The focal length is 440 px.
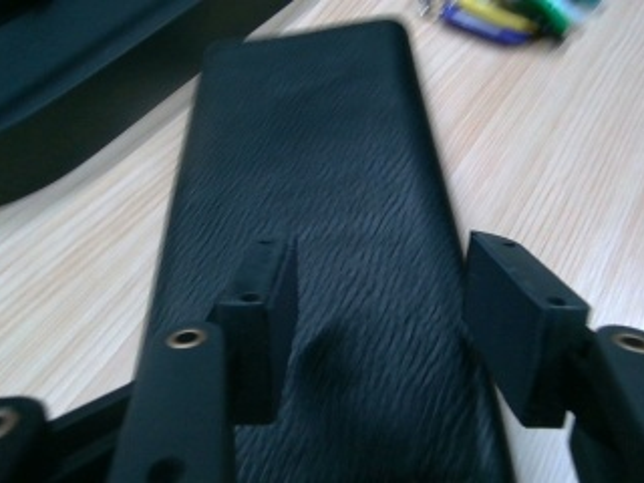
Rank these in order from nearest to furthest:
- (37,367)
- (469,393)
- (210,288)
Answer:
(469,393) → (210,288) → (37,367)

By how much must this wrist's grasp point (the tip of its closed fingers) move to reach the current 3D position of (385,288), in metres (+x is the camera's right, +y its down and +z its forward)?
(0.004, 0.006, 0.016)

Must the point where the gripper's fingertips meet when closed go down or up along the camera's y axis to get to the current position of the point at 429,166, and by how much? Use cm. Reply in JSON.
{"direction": "up", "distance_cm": 3.4}

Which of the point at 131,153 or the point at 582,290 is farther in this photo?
the point at 131,153

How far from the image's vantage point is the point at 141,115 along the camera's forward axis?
0.682 feet

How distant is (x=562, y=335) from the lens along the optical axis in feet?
0.222

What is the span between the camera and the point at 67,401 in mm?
137

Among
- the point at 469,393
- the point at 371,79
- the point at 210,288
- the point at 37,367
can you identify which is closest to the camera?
the point at 469,393

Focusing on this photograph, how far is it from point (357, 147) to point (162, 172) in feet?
0.278

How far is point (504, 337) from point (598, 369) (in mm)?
20

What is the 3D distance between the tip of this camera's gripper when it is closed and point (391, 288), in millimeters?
18

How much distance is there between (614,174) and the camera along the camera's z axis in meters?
0.157

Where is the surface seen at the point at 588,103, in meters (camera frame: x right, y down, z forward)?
(0.112, -0.058, 0.178)

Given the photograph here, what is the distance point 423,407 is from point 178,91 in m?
0.189

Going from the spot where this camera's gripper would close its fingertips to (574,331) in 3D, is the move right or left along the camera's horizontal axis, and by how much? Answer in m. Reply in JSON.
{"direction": "right", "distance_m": 0.026}

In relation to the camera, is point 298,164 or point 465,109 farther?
point 465,109

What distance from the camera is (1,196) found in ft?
0.603

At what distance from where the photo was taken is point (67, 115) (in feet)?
0.592

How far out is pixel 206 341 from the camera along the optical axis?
6.6 centimetres

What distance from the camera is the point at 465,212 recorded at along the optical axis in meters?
0.156

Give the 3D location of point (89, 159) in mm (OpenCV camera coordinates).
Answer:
(-103, -36, 197)

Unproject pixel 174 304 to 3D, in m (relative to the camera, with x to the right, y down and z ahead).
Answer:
(-0.040, 0.017, 0.121)

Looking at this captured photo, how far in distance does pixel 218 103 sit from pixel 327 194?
0.069 m

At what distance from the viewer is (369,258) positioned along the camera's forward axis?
0.135m

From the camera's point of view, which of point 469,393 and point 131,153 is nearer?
point 469,393

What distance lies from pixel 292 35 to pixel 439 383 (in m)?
0.172

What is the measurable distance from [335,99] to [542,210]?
90 millimetres
